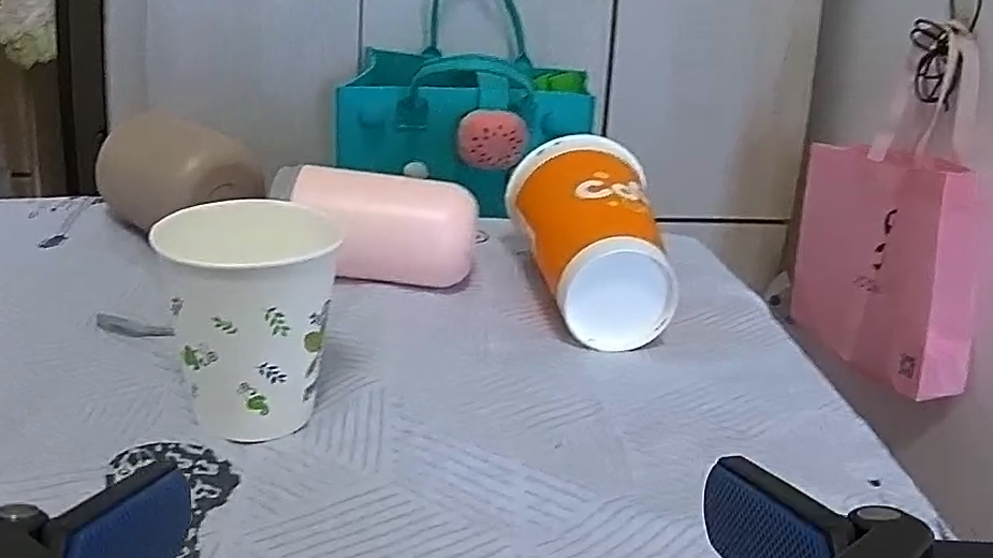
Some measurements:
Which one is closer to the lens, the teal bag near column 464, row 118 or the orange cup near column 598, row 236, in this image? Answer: The orange cup
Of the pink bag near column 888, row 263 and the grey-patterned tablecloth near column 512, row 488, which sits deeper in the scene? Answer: The pink bag
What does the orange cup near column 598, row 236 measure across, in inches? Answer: Approx. 2.7 inches
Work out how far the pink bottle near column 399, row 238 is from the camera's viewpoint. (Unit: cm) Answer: Approx. 43.5 centimeters
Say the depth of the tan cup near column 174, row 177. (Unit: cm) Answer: Approx. 44.0 centimeters
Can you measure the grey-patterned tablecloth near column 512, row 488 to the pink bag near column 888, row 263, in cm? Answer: Approx. 76.2 centimeters
